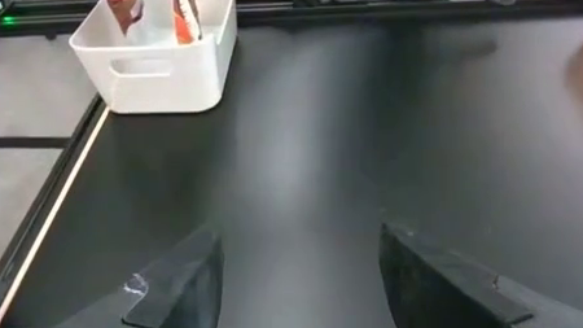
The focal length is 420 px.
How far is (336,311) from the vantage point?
0.28 meters

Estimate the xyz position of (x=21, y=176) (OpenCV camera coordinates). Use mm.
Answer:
(-1001, 48, 1502)

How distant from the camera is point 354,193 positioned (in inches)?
13.59

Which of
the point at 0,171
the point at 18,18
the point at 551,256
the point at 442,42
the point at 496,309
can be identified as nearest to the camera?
the point at 496,309

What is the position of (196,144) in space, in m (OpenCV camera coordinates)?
(-0.090, -0.018, 0.396)

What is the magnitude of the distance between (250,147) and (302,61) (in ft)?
0.49

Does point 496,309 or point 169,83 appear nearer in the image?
point 496,309

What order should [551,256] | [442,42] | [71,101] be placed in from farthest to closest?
1. [71,101]
2. [442,42]
3. [551,256]

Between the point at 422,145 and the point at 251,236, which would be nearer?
the point at 251,236

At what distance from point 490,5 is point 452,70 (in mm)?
145

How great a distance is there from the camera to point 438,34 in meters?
0.52

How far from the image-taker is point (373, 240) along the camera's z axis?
31.3 centimetres

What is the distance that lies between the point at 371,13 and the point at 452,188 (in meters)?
0.29

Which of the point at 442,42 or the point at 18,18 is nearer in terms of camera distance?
the point at 442,42

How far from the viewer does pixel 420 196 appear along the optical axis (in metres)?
0.34

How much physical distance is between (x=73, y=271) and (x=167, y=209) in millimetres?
84

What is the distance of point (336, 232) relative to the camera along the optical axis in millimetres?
320

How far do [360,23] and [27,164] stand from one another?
4.896 ft

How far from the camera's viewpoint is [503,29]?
1.701 feet

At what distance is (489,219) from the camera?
0.32 meters

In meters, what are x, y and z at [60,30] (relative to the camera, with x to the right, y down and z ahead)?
(-0.321, -0.185, 0.569)

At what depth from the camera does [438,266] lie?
8.1 cm

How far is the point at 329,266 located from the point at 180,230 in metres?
0.12
